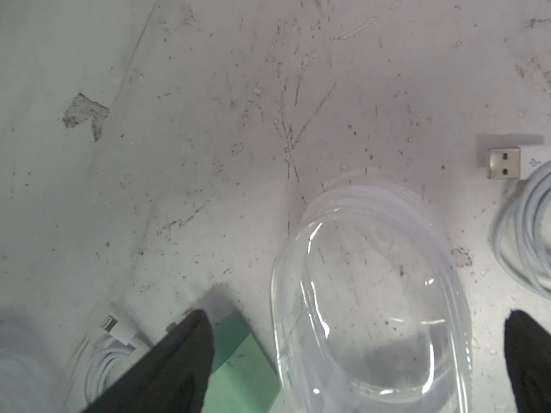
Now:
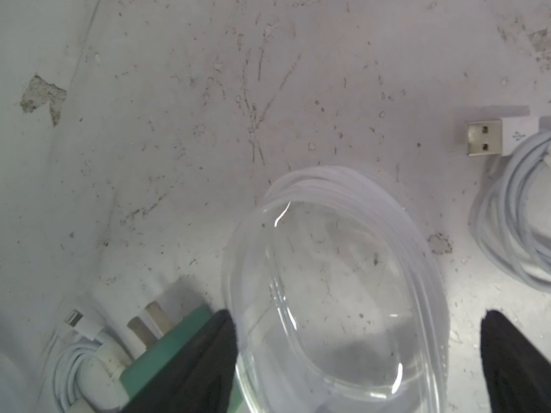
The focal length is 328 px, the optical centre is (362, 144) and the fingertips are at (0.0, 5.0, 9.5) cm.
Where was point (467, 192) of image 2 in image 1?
[487, 211]
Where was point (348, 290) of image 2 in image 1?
[374, 299]
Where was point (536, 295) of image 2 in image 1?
[548, 305]
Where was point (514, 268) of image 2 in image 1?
[529, 281]
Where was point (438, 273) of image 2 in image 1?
[459, 284]
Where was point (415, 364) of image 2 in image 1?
[437, 368]
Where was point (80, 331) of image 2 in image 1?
[115, 336]
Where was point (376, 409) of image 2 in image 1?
[400, 409]
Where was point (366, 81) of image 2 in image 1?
[396, 109]
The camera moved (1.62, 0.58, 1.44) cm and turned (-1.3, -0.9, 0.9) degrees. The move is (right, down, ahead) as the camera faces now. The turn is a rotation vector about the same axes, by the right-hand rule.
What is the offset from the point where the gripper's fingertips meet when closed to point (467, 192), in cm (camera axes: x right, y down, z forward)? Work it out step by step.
Match in image 1: (487, 211)
Lens distortion: small
Without the rotation = (487, 211) rotated by (1.3, 0.9, -0.9) degrees = (493, 202)
Shift in x = 493 − 467 = 26 px
Pixels from centre = 493 − 362 = 131 px
Depth = (focal length × move right − pixels from centre × move ahead) / shift = (328 × 1.62 − 131 × 1.44) / 26 = (531.36 − 188.64) / 26 = 342.72 / 26 = 13.2 cm
Right of the camera = (x − centre x) × depth / focal length = (467 − 362) × 13.2 / 328 = 4.2 cm
Down from the camera = (y − centre y) × depth / focal length = (192 − 144) × 13.2 / 328 = 1.9 cm
Offset = (right, down, depth) − fingertips = (4.2, 1.9, 13.2) − (0.0, 5.0, 9.5) = (4.2, -3.1, 3.7) cm
Between the fingers? no
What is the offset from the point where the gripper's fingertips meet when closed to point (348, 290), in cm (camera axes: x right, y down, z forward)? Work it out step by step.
Match in image 1: (374, 299)
Lens distortion: small
Without the rotation = (374, 299) rotated by (1.3, 0.9, -0.9) degrees = (381, 290)
Shift in x = 381 − 348 = 33 px
Pixels from centre = 381 − 362 = 19 px
Depth = (focal length × move right − pixels from centre × move ahead) / shift = (328 × 1.62 − 19 × 1.44) / 33 = (531.36 − 27.36) / 33 = 504 / 33 = 15.3 cm
Right of the camera ≈ -0.6 cm
Down from the camera ≈ 6.4 cm
Offset = (right, down, depth) − fingertips = (-0.6, 6.4, 15.3) − (0.0, 5.0, 9.5) = (-0.6, 1.4, 5.8) cm
Between the fingers? no
